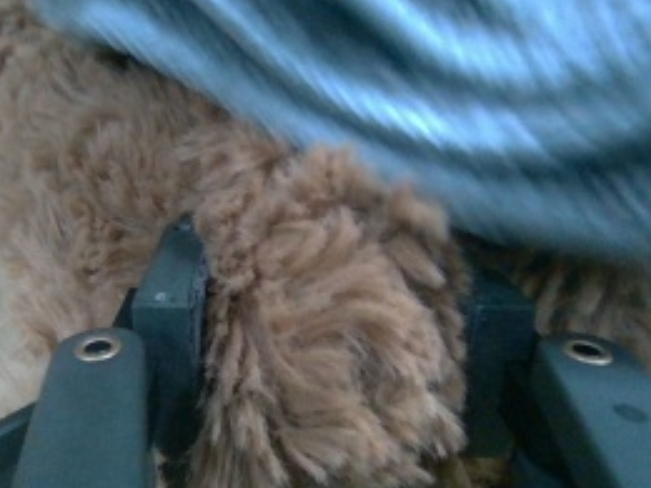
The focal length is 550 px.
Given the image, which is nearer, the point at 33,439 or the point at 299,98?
the point at 33,439

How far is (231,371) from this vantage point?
0.075 m

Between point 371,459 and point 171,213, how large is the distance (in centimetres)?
4.8

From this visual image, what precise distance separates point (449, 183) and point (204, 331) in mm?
41

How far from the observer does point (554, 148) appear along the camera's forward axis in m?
0.080

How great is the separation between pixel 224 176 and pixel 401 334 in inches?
1.40

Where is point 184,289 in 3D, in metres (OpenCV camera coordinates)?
(-0.019, 0.006, 0.073)

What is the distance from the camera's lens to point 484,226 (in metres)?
0.083

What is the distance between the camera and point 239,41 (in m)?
0.086

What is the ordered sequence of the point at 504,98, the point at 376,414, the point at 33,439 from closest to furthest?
the point at 33,439 < the point at 376,414 < the point at 504,98

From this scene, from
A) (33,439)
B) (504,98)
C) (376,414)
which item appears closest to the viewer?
(33,439)

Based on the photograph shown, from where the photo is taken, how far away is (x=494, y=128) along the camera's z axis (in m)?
0.096

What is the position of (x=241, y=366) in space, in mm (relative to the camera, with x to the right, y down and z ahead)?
(-12, 17, 75)

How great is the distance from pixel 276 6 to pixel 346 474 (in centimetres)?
7.0

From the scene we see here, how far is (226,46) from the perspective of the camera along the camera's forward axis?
0.288ft

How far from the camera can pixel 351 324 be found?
75 mm

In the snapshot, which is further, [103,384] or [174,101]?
[174,101]

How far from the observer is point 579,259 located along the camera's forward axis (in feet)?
0.288

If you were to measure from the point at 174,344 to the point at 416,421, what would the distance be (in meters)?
0.033

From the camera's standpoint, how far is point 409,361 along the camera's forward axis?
0.243ft

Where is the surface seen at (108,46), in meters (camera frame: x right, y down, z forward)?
(-0.041, -0.037, 0.098)
